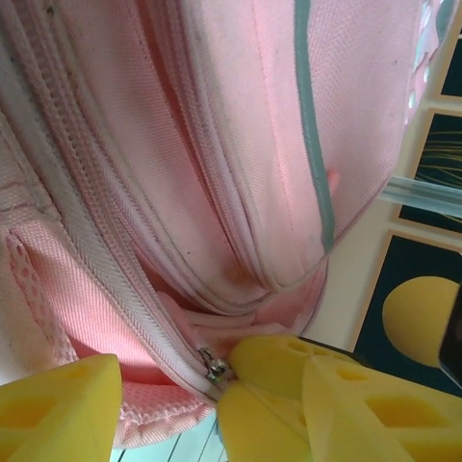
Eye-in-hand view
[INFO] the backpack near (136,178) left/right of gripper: left
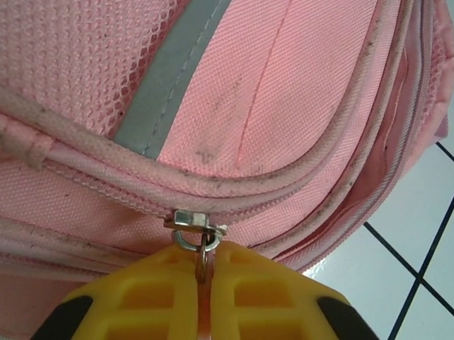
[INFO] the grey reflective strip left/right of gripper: left
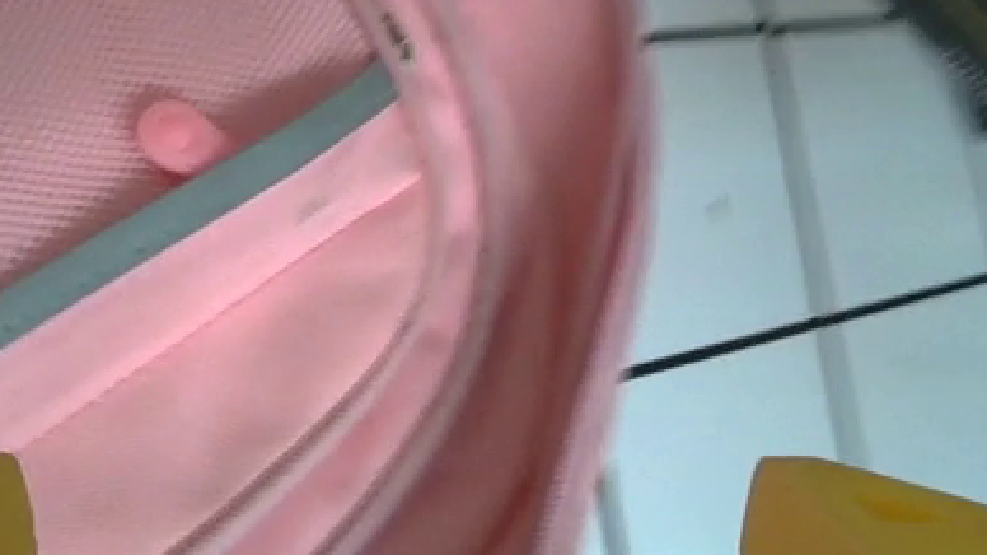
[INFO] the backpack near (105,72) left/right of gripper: left
